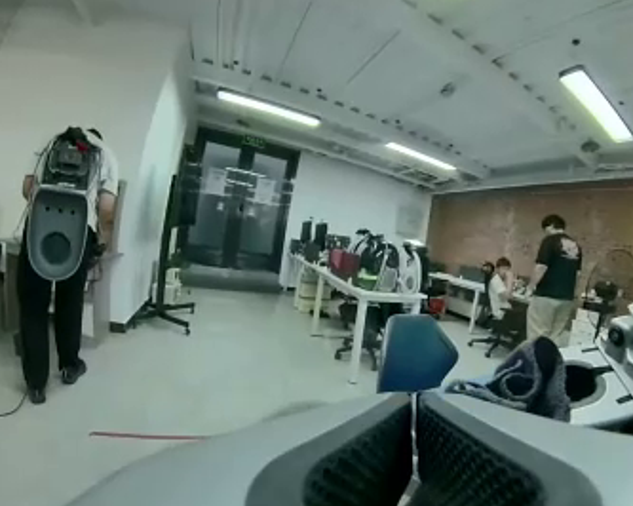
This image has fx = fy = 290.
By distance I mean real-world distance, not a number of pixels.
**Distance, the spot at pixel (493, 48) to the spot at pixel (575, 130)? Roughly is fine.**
6 feet.

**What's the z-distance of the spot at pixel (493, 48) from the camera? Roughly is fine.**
6 feet.

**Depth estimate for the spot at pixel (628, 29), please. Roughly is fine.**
3 feet.

